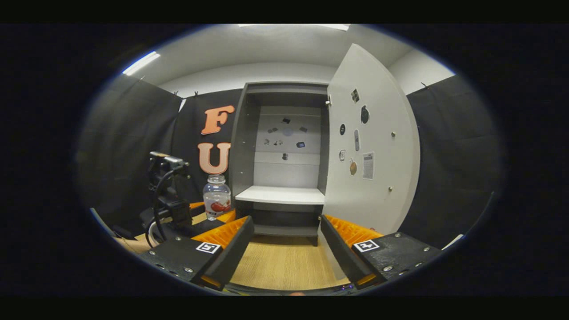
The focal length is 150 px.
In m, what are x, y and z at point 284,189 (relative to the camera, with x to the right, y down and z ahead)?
(-0.006, 0.163, 0.782)

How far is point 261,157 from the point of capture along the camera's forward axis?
2.783 ft

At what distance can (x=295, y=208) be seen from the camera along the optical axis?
2.991ft

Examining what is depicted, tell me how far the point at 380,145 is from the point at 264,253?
656 mm

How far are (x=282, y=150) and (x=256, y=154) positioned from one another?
6.36 inches

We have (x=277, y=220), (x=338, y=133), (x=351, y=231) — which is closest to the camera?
(x=351, y=231)

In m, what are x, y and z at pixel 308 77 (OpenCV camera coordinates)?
(0.297, -1.267, 1.505)

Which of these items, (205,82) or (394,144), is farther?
(205,82)

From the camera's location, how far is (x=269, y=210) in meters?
0.921

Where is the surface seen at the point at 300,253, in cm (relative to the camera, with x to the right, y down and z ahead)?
(6.9, 47.2, 52.9)

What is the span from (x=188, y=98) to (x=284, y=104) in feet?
3.515

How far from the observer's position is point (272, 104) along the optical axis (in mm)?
797

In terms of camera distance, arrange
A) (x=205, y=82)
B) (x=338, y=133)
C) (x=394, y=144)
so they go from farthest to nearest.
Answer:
1. (x=205, y=82)
2. (x=338, y=133)
3. (x=394, y=144)

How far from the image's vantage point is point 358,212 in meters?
0.237

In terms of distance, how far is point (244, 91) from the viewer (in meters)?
0.532

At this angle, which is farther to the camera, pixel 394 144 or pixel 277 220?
pixel 277 220

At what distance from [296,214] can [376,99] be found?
83.9 cm

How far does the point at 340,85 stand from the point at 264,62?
181.8cm

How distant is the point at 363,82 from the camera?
21.2 centimetres

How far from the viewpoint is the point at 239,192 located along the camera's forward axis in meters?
0.623

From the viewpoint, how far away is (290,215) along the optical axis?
32.91 inches

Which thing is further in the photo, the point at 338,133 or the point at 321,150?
the point at 321,150
